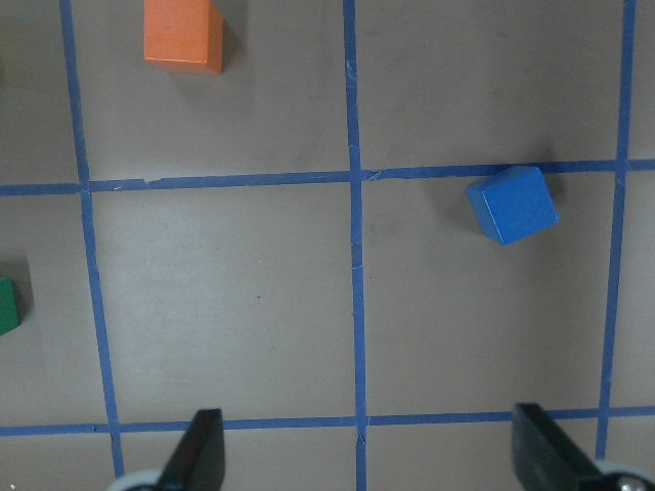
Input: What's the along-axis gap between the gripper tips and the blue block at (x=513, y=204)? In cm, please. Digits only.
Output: 23
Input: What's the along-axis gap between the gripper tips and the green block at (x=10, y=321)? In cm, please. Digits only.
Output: 27
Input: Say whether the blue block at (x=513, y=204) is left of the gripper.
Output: no
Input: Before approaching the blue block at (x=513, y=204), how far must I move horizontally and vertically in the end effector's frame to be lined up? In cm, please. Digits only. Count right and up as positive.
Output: [13, 7]
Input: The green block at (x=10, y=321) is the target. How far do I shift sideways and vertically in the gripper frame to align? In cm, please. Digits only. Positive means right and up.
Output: [-31, -4]
